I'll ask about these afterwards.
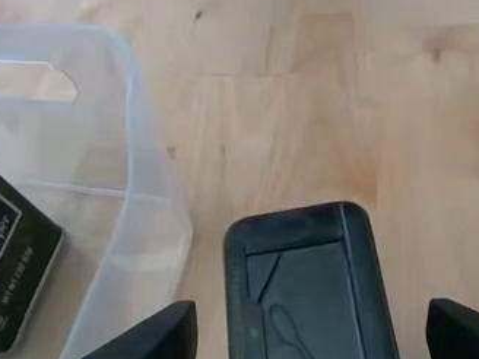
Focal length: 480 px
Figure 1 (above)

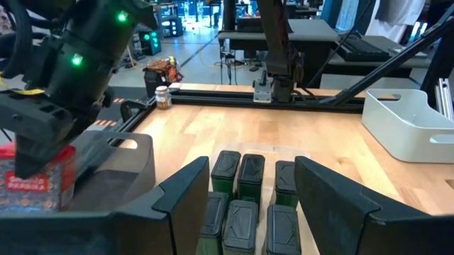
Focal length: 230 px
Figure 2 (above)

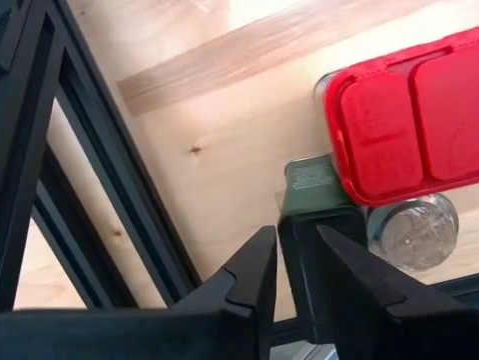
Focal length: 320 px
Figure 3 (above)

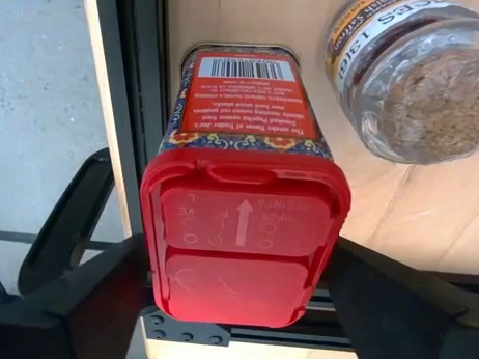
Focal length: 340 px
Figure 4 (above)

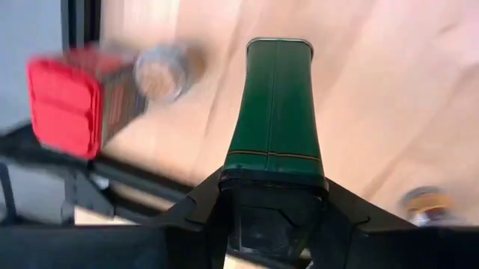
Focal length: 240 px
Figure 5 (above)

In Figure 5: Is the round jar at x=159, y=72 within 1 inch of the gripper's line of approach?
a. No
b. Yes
a. No
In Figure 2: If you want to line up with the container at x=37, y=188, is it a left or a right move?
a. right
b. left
b. left
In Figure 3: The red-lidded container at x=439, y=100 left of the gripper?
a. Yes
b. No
b. No
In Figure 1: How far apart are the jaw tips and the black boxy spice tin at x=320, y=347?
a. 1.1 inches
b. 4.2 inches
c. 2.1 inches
a. 1.1 inches
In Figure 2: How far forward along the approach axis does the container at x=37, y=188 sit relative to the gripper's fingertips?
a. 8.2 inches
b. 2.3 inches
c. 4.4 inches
c. 4.4 inches
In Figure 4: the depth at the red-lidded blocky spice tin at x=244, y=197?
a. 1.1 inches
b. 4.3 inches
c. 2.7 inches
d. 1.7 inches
c. 2.7 inches
